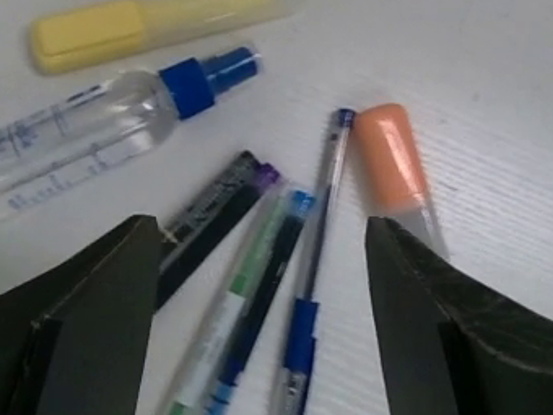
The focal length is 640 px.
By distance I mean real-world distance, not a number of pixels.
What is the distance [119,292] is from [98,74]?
0.564 feet

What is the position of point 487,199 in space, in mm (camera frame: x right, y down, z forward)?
(96, -4, 288)

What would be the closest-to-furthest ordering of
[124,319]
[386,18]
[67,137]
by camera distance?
1. [124,319]
2. [67,137]
3. [386,18]

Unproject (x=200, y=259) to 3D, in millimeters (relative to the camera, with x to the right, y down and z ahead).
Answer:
(-31, 21, 265)

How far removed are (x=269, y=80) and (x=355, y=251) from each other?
0.274 feet

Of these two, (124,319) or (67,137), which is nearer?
(124,319)

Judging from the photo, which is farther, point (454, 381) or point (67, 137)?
point (67, 137)

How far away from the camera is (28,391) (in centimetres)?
7.9

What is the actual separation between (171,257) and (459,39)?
16.3cm

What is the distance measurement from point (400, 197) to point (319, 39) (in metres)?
0.079

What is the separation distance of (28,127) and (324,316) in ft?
0.483

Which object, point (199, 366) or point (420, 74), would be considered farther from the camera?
point (420, 74)

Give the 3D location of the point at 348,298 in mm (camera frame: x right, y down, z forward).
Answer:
(31, 39, 278)

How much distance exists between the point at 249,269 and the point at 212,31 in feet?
0.340

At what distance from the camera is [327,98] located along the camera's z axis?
0.280 meters

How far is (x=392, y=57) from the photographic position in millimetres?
285

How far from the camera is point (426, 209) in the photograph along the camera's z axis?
282mm

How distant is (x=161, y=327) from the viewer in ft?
0.873

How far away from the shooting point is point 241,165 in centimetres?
26.9

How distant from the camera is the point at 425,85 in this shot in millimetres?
286

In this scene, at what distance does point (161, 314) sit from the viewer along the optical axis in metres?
0.266

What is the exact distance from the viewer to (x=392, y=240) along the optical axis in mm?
123

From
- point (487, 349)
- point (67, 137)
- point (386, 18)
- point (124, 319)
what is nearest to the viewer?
point (487, 349)
